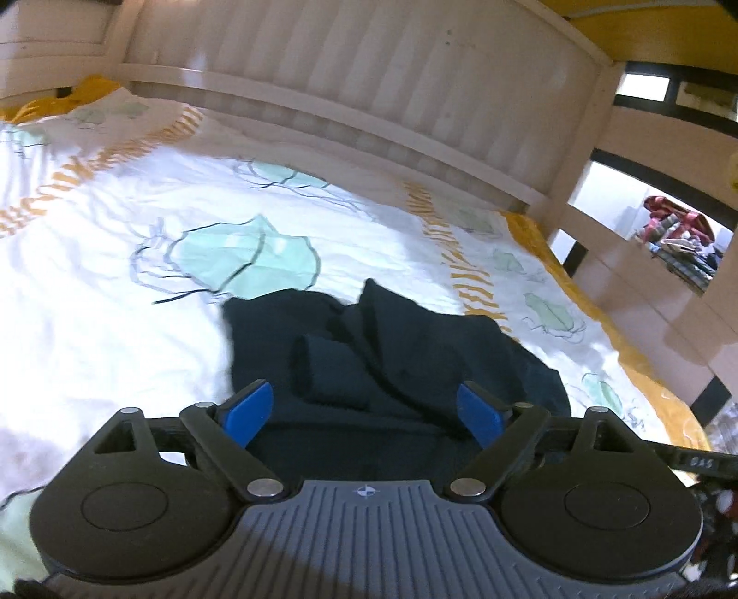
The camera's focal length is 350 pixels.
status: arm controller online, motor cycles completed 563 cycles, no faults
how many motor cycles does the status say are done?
563 cycles

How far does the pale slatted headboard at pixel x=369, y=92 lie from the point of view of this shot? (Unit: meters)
1.020 m

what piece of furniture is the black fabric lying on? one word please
bed

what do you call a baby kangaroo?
a joey

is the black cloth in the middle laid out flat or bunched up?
it's loosely bunched up.

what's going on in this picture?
a gripper with blue pads is facing a rumpled black piece of fabric on a bed with a white patterned cover, with a pale slatted panel behind it.

